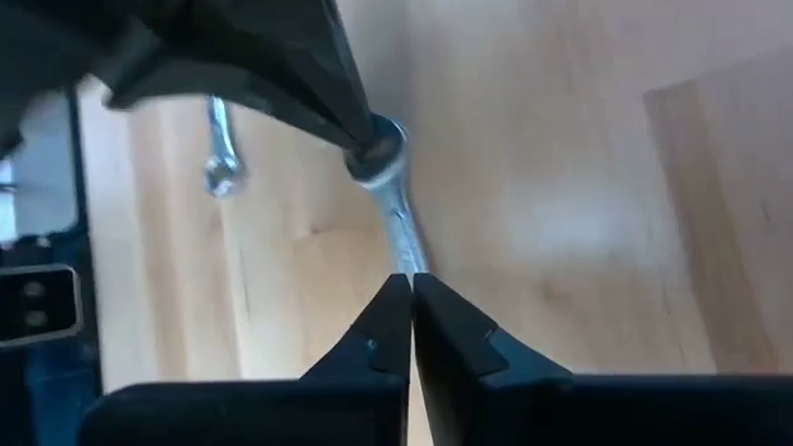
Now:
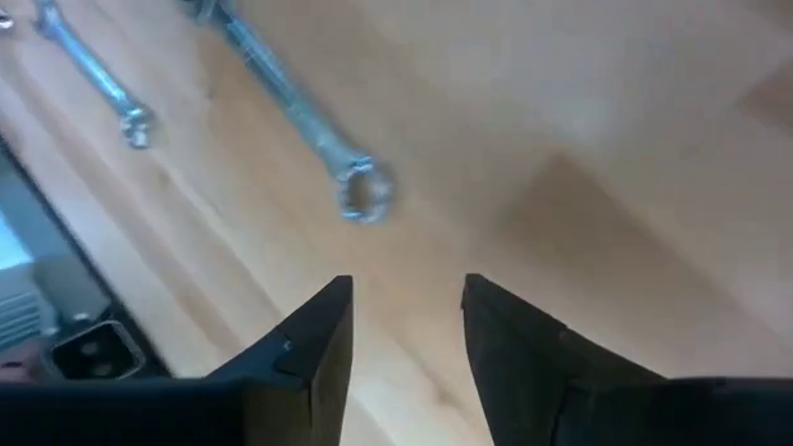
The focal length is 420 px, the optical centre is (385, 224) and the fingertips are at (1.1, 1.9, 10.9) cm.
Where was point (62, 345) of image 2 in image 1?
[6, 275]
